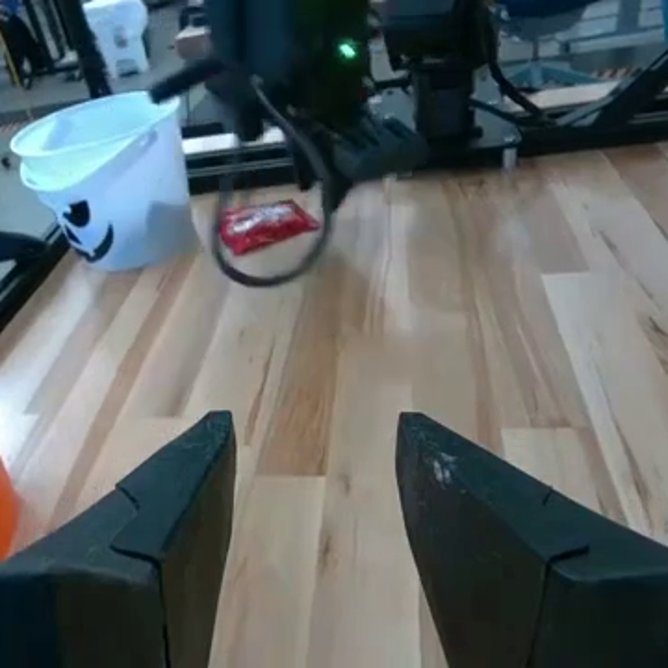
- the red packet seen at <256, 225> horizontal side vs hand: left
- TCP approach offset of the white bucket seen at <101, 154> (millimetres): 380
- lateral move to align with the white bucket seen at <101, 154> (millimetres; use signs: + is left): 138
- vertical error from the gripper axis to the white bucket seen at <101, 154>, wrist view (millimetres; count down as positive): -32
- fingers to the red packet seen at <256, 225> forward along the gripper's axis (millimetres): 435
